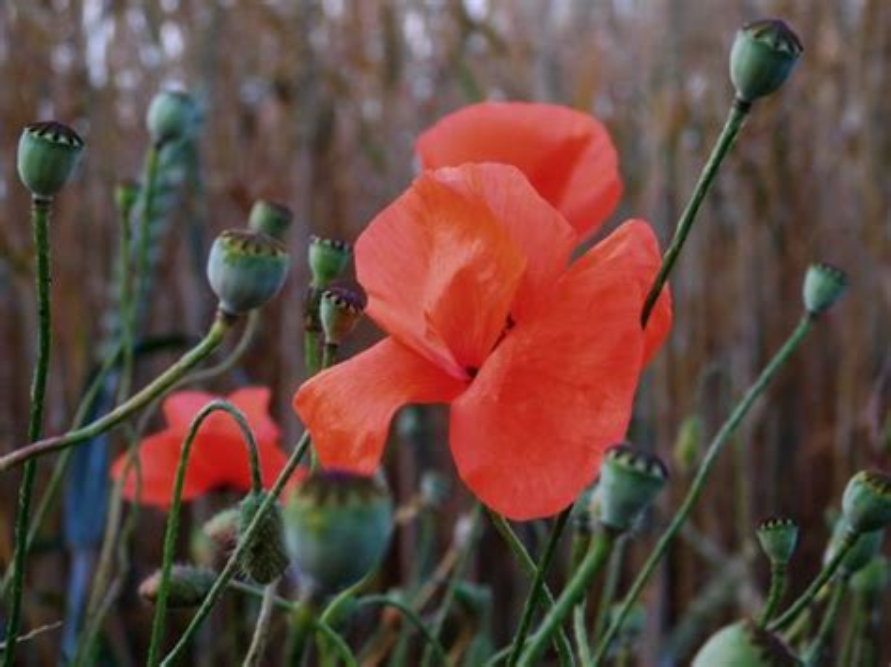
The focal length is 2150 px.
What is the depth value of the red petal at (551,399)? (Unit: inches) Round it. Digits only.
15
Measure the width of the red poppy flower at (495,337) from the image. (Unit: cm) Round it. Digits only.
7
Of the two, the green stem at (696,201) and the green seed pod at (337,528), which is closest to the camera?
green seed pod
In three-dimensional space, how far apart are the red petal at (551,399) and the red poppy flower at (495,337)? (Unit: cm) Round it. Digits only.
2
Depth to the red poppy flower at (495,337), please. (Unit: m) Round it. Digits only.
0.39
